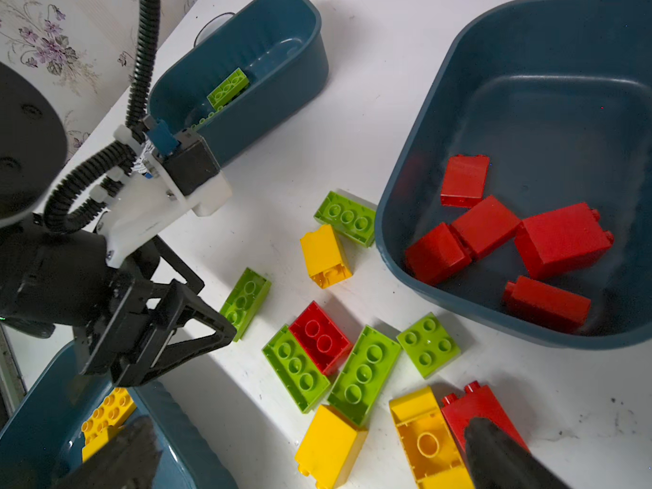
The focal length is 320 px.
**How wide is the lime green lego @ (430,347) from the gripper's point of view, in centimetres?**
about 3.1 cm

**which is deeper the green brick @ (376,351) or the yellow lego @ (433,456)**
the green brick

